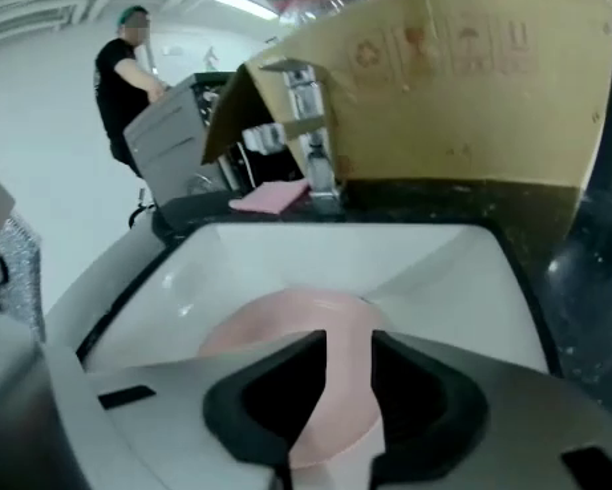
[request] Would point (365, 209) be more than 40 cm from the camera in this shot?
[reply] no
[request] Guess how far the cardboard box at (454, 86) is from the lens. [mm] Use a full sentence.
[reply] The camera is separated from the cardboard box at (454, 86) by 155 mm.
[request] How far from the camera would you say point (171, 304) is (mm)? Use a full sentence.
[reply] Looking through the camera, point (171, 304) is about 285 mm away.
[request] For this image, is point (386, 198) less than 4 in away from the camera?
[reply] no
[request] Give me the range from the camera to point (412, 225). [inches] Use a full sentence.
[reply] Point (412, 225) is at a depth of 8.1 in.
